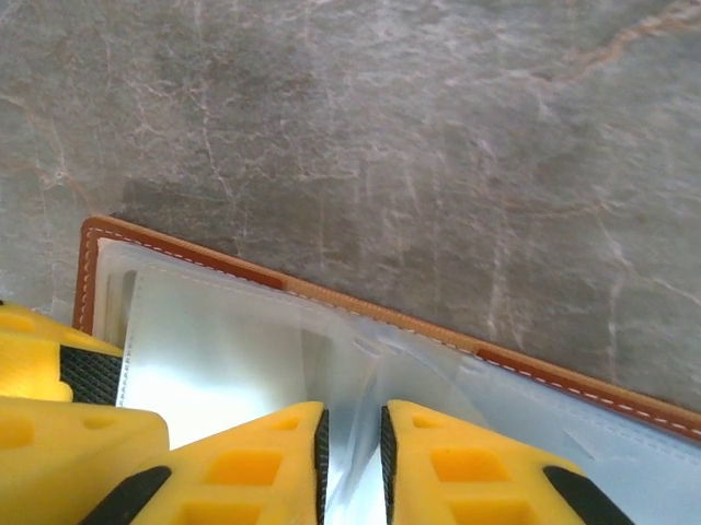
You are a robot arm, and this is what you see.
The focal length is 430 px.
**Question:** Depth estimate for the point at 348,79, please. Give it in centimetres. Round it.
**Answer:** 8 cm

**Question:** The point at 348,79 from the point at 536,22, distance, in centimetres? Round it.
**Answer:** 3 cm

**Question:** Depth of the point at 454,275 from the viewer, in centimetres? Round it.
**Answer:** 9 cm

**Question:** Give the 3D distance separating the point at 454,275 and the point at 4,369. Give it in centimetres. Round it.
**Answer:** 9 cm

